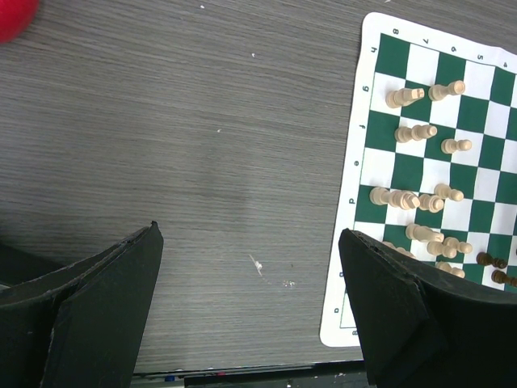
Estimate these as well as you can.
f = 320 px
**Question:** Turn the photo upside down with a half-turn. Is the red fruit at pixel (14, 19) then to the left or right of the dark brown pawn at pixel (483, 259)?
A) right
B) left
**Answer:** A)

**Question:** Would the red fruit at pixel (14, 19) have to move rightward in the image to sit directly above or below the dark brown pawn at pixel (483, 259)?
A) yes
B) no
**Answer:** A)

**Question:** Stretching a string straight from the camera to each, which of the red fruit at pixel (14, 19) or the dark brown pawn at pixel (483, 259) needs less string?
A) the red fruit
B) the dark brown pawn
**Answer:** A)

